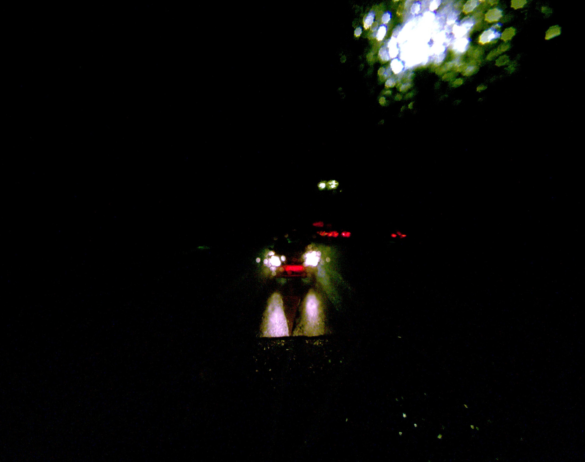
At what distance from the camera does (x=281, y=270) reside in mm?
6192

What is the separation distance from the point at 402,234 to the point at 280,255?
24676 millimetres

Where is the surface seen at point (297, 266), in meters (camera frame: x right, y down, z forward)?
(0.12, 0.99, 6.22)

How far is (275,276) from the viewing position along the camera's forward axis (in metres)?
6.29

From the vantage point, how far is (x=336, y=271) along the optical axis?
27.2 ft

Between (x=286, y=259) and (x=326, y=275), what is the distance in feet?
7.09

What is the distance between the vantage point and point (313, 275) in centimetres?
656

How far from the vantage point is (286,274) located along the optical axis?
6.24 metres

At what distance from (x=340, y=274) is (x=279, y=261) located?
2642 mm

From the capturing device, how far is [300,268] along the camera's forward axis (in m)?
6.36

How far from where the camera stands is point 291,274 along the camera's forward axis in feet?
20.6

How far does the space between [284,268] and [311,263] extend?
928mm

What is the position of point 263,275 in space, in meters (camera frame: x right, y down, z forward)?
(-1.18, 1.65, 7.99)

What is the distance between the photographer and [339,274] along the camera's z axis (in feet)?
25.8

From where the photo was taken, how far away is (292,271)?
618 cm

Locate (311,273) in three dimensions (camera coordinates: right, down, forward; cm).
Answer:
(58, 129, 661)
